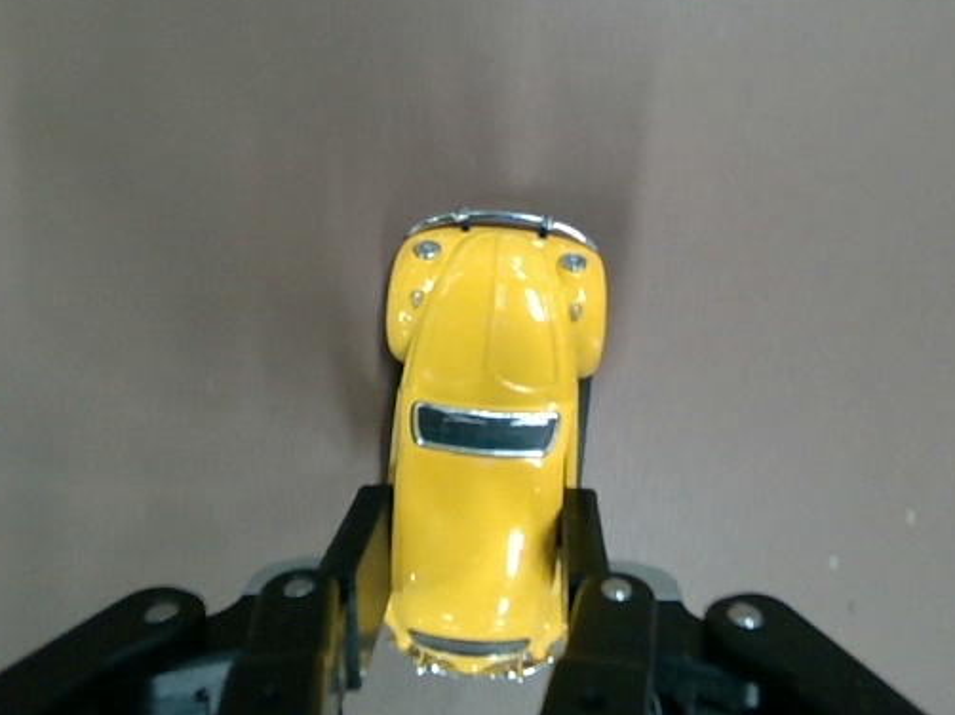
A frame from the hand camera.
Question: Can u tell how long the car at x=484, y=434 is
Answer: Probably 10.0 centimeters.

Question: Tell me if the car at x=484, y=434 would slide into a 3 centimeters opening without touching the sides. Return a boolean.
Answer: False

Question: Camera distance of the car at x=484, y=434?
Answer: It's roughly 14.7 centimeters from the lens.

